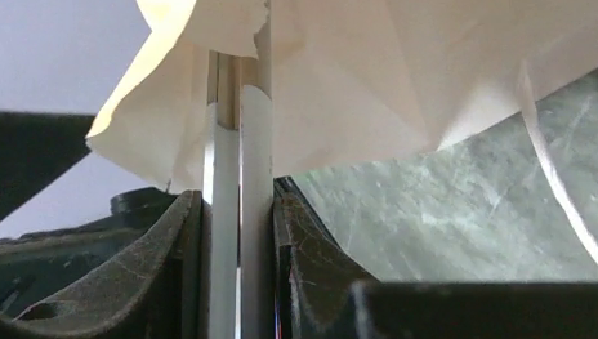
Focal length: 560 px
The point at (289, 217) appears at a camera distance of 12.0 cm.
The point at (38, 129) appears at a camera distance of 23.8 cm.
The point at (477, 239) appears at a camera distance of 24.3 cm.
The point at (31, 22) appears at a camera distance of 55.6 cm.
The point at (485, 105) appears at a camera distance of 20.1 cm.
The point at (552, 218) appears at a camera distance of 20.1 cm.
